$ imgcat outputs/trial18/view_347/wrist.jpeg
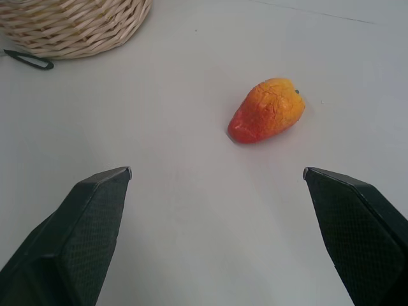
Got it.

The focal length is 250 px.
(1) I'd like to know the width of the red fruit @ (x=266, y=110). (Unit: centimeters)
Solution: Roughly 4.4 cm.
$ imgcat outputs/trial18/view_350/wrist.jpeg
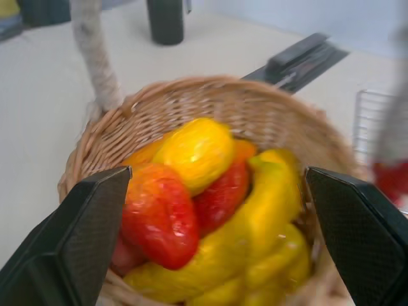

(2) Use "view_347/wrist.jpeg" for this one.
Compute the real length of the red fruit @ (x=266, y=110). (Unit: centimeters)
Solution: 7.1 cm, roughly.
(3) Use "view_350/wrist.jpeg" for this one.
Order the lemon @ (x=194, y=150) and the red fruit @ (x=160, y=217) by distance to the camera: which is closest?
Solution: It's the red fruit.
